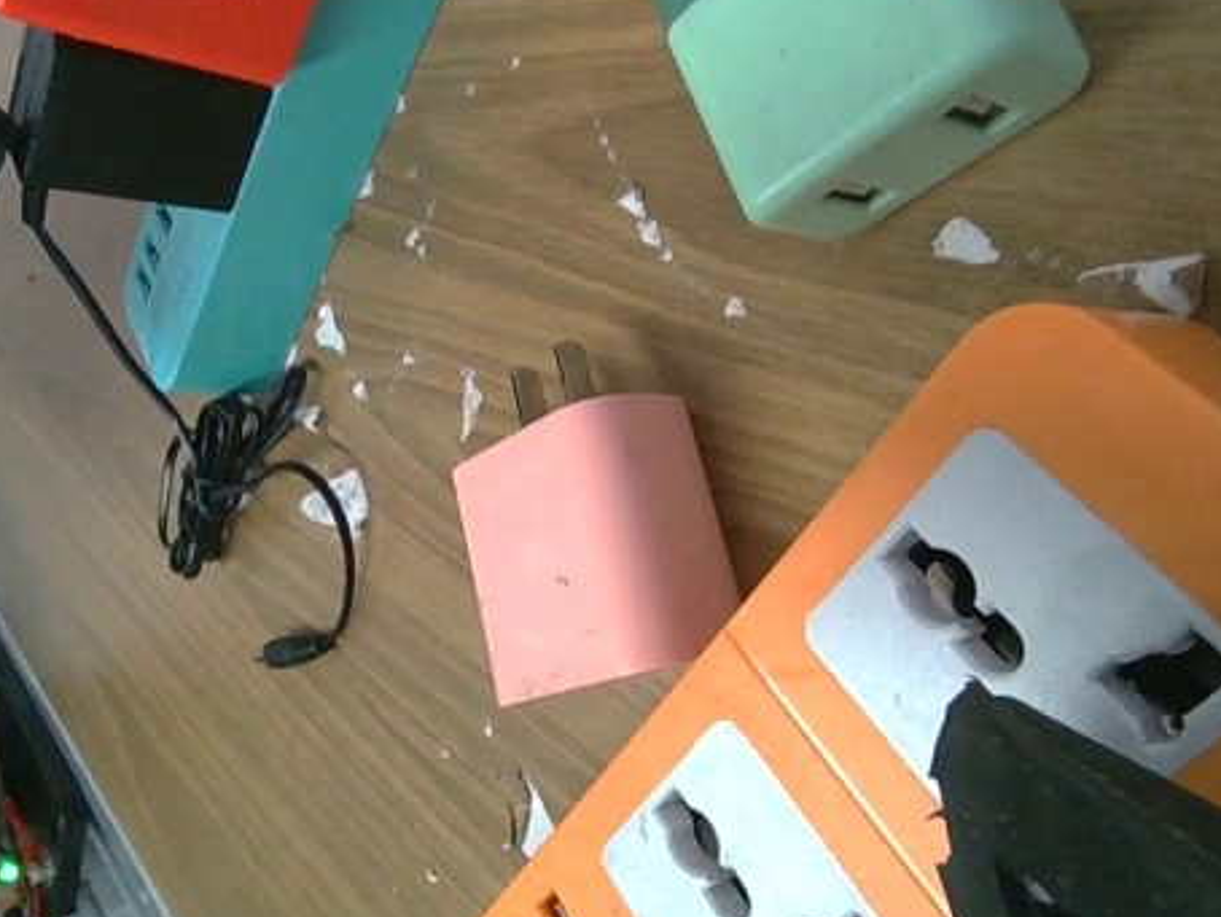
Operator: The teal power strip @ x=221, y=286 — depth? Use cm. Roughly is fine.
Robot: 27
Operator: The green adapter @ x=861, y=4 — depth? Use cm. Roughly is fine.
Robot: 12
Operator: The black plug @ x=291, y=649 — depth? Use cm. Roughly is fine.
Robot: 28
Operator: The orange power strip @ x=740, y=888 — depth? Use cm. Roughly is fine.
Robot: 14
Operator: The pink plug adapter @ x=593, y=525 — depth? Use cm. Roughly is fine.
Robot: 16
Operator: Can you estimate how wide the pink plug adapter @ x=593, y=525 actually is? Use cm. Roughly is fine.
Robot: 4
